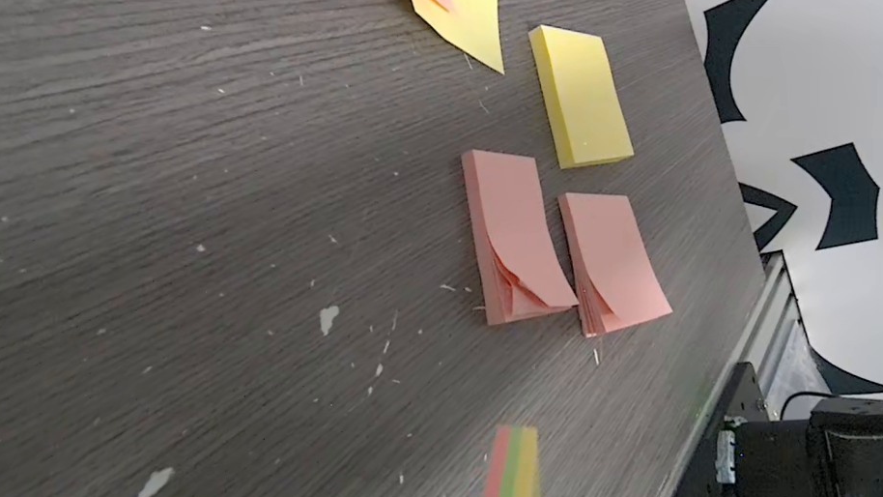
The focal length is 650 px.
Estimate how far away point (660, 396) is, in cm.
42.0
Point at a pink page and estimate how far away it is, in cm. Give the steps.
Pixel: (517, 263)
Edges: (506, 153), (532, 316)
Apparent size = √((532 − 506)² + (316 − 153)²) = 165 px
Physical size ≈ 7.6 cm
Distance = focal length × physical size ÷ apparent size = 650 × 7.6 ÷ 165 = 29.9 cm
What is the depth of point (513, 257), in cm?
30.0
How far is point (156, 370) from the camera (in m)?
0.18
